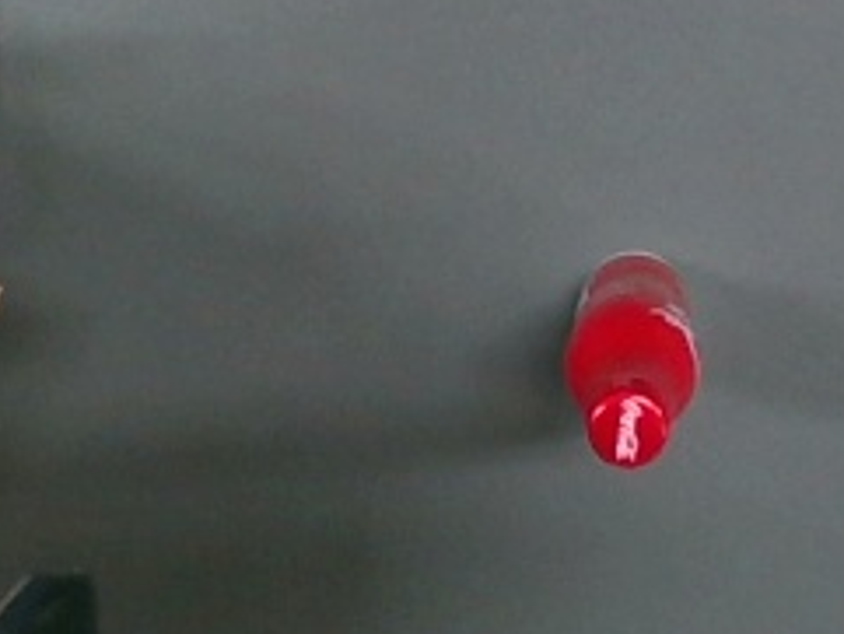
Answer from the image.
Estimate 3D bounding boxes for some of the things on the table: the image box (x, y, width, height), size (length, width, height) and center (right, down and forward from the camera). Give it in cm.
- red bottle: [564, 252, 136, 217]; [4.7, 3.7, 18.9]; [8.4, 0.9, 53.8] cm

